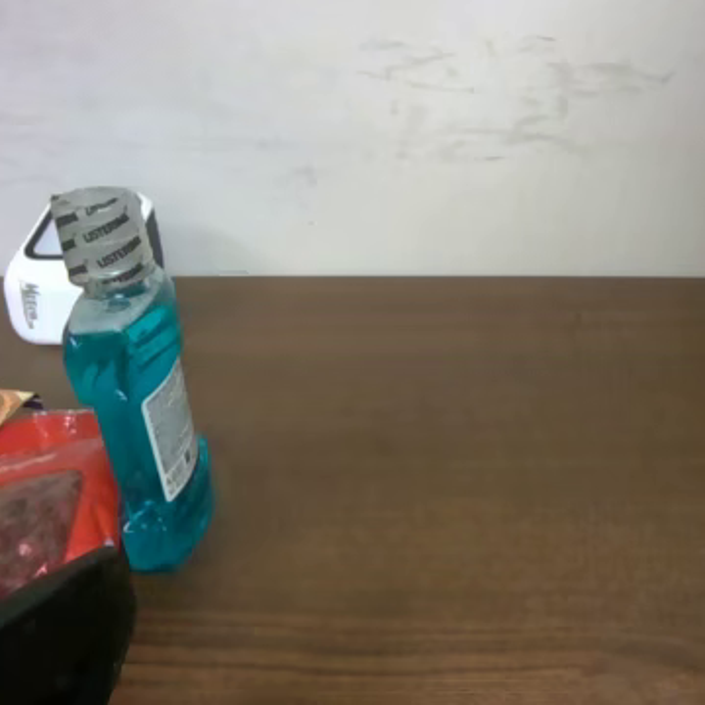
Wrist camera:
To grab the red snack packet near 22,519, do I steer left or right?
Left, as far as I can tell.

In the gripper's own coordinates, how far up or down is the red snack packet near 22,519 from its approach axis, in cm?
Move 11.7 cm down.

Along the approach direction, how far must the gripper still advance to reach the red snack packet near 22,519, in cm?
I'd say 15.4 cm.

